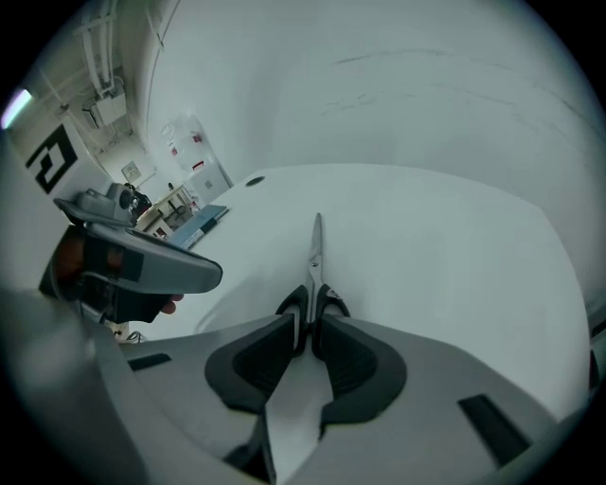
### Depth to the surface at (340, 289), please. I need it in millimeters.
Approximately 130 millimeters

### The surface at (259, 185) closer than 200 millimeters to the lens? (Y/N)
N

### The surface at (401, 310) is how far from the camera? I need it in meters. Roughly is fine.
Approximately 0.10 meters

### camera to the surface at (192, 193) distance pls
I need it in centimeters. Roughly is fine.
Approximately 103 centimeters

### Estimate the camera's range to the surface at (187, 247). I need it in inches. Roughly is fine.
Approximately 10 inches

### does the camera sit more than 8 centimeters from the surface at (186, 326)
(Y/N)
Y

